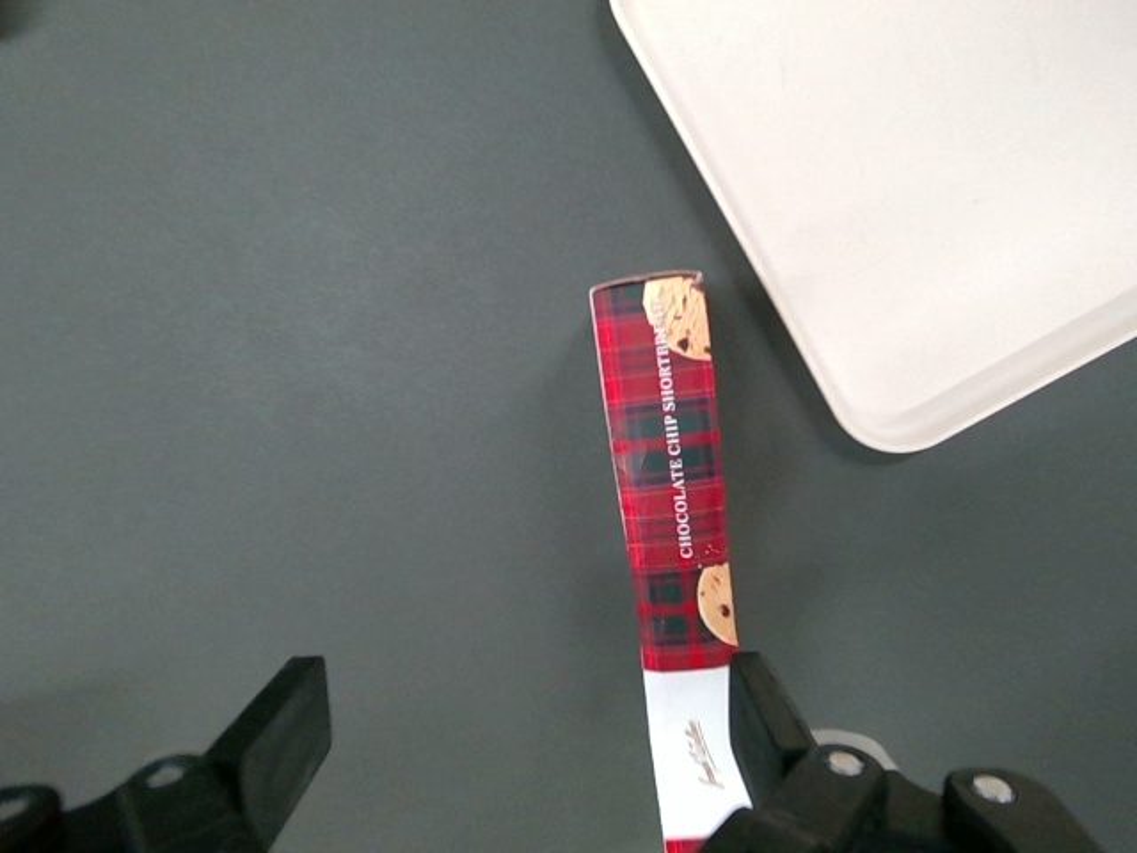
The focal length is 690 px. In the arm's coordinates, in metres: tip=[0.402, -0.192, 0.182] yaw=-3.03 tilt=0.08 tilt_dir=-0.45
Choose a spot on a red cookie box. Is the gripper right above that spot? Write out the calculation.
Red cookie box: pixel (677, 535)
Going straight down, the gripper lands at: (570, 497)
Error right in the image: about 0.045 m
Error up in the image: about 0.005 m (measured parallel to the ground, though from here the point appears below the landing spot)
Image right, in the arm's axes = (cos(yaw), sin(yaw)) = (cos(-3.03), sin(-3.03)) = (-0.994, -0.111)
Image up, in the arm's axes = (-sin(yaw), cos(yaw)) = (0.111, -0.994)
Move = error right * image right + error up * image up = 0.045 * (-0.994, -0.111) + 0.005 * (0.111, -0.994) = (-0.044, -0.010) m
New position = tip + move = (0.402, -0.192) + (-0.044, -0.010) = (0.358, -0.202) m
Length of the move = sqrt((-0.044)^2 + (-0.010)^2) = 0.045 m
Lined up (within 0.02 m)? 0.045 >= 0.02, so no
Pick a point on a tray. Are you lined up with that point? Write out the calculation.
Tray: pixel (924, 212)
Going straight down, the gripper lands at: (570, 497)
Error right in the image: about 0.162 m
Error up in the image: about 0.131 m
Image right, in the arm's axes = (cos(yaw), sin(yaw)) = (cos(-3.03), sin(-3.03)) = (-0.994, -0.111)
Image up, in the arm's axes = (-sin(yaw), cos(yaw)) = (0.111, -0.994)
Move = error right * image right + error up * image up = 0.162 * (-0.994, -0.111) + 0.131 * (0.111, -0.994) = (-0.146, -0.148) m
New position = tip + move = (0.402, -0.192) + (-0.146, -0.148) = (0.256, -0.340) m
Length of the move = sqrt((-0.146)^2 + (-0.148)^2) = 0.208 m
Lined up (within 0.02 m)? 0.208 >= 0.02, so no
